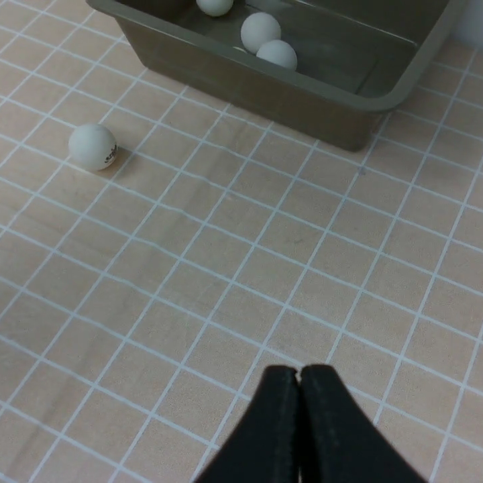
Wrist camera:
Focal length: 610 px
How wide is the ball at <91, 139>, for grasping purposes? Approximately 3.9 cm.
